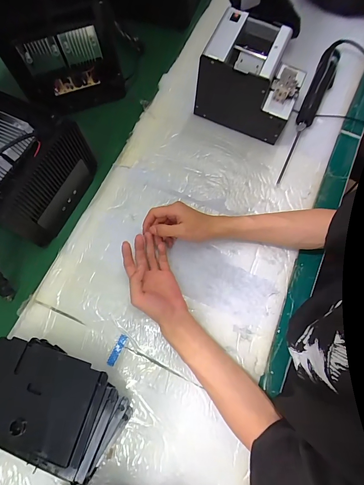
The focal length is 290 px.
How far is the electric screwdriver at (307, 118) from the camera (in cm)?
60.6
